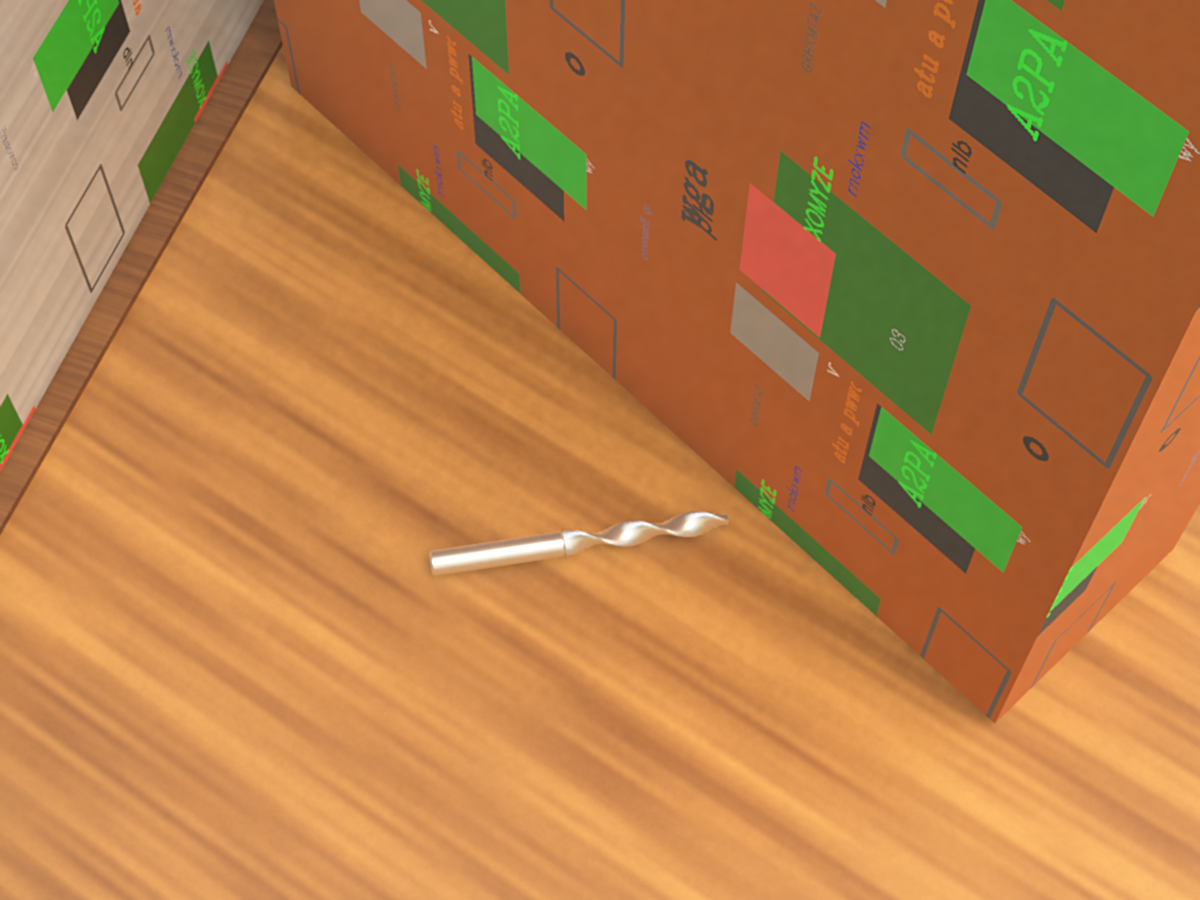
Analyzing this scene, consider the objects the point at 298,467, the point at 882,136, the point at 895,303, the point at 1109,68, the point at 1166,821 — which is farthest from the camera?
the point at 298,467

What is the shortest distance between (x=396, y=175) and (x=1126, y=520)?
18.2 centimetres

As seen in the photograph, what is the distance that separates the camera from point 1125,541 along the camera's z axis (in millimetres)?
340

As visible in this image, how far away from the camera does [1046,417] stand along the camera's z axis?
0.294 m

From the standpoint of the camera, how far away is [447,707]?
14.84 inches

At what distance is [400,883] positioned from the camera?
1.183 feet

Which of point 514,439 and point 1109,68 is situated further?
point 514,439

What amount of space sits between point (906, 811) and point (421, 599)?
0.100 metres

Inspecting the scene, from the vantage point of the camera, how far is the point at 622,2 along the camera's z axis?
31.2 centimetres

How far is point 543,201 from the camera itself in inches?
15.04

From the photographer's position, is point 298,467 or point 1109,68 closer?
point 1109,68

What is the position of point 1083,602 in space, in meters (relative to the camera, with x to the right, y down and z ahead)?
(0.085, 0.027, 0.352)

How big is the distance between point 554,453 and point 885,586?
73 mm

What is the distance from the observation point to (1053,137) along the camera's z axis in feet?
0.824

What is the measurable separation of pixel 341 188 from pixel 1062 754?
0.191 meters

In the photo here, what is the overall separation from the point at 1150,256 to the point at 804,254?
0.076m

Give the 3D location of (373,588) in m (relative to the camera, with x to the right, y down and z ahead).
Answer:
(-0.044, 0.027, 0.389)

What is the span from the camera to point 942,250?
0.287m

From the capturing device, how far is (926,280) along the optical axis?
29.5 cm

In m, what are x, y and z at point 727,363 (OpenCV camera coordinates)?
(0.023, -0.016, 0.365)

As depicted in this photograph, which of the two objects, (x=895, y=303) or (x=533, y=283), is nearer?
(x=895, y=303)

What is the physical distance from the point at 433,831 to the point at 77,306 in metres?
0.132

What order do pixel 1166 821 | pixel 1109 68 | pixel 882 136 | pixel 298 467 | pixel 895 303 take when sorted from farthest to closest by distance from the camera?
1. pixel 298 467
2. pixel 1166 821
3. pixel 895 303
4. pixel 882 136
5. pixel 1109 68
